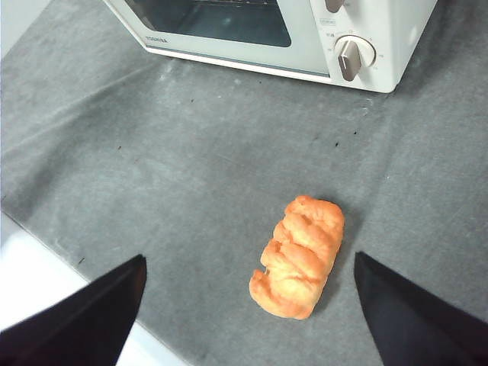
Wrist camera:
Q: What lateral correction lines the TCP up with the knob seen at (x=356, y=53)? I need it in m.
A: 0.089 m to the right
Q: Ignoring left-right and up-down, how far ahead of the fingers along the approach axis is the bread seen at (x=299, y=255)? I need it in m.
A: 0.139 m
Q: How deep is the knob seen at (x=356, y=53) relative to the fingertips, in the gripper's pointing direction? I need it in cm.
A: 20.5 cm
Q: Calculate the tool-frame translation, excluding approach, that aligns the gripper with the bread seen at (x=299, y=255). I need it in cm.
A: 4.0 cm to the right; 8.8 cm down
